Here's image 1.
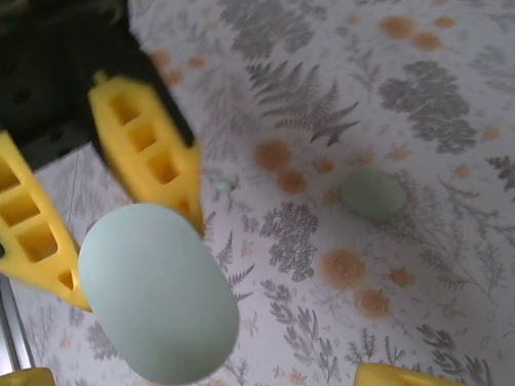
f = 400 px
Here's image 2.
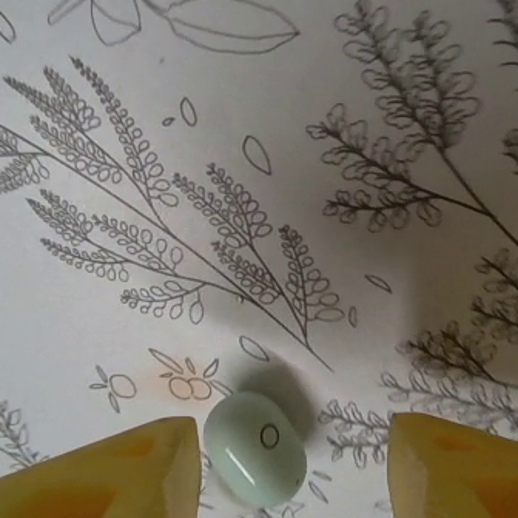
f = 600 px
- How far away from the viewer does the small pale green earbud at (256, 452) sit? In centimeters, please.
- Roughly 10.4 cm from the viewpoint.
